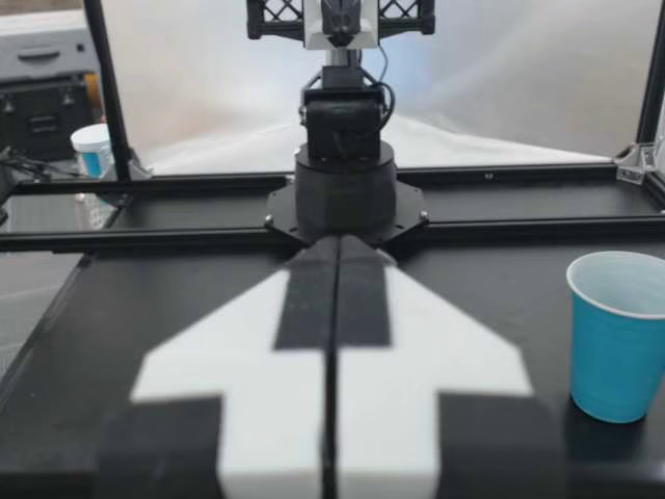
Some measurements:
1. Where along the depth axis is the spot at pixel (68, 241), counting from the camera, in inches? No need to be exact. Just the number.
32
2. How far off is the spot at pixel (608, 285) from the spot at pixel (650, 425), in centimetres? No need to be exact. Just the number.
12
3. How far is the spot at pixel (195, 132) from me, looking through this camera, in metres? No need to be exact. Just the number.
0.99
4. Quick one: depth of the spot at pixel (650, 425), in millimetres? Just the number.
533
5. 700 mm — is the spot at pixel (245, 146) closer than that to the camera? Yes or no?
No.
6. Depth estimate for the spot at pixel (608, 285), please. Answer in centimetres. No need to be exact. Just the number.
56
